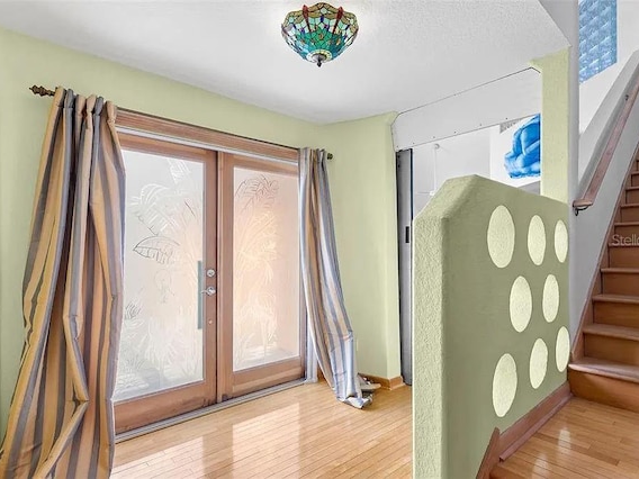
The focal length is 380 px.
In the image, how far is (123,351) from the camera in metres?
2.57

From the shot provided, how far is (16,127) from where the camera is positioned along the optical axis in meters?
2.09

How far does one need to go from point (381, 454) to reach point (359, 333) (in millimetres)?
1413

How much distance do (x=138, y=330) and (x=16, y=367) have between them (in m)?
0.68

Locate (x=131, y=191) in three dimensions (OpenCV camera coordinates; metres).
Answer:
(-1.28, -0.32, 2.61)

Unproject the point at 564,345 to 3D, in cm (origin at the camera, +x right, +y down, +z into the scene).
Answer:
(128, 55, 201)

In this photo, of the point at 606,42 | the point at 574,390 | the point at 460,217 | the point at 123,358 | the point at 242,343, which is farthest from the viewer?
the point at 606,42

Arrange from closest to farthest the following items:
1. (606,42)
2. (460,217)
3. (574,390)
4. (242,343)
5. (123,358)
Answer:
1. (460,217)
2. (574,390)
3. (123,358)
4. (242,343)
5. (606,42)

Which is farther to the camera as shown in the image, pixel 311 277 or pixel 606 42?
pixel 606 42

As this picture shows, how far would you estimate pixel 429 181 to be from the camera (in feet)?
16.8

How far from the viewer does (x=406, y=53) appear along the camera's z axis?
7.72 feet

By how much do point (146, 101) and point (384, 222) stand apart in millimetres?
2101

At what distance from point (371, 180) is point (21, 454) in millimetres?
3007

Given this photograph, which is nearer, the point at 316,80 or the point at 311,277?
the point at 316,80

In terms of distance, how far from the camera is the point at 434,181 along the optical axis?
18.3 feet

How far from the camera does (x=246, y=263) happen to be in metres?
3.22

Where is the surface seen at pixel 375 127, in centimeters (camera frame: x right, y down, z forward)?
(51, -102, 349)

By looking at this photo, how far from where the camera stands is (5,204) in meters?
2.06

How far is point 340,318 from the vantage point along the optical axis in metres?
3.33

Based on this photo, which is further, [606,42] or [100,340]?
[606,42]

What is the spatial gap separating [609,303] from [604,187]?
0.85 metres

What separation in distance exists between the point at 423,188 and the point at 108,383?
3979 millimetres

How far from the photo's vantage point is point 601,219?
2570 mm
